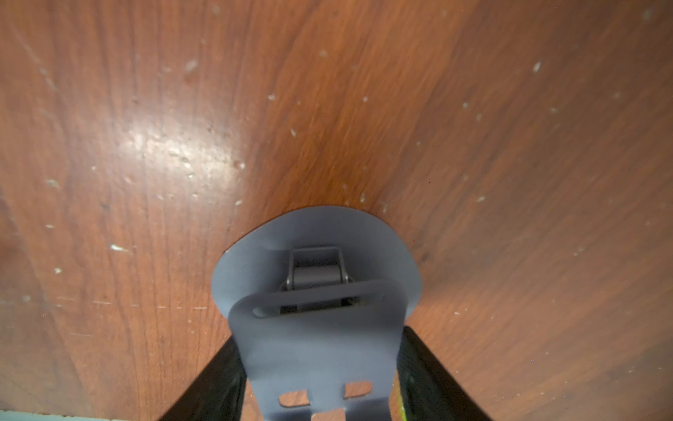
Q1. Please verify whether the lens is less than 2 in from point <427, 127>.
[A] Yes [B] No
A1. B

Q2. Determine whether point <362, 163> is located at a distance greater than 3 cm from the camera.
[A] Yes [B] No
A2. A

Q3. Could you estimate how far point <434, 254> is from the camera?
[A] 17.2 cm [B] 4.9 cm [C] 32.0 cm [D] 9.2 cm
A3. D

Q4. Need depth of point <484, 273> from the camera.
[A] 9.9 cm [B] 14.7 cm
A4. A

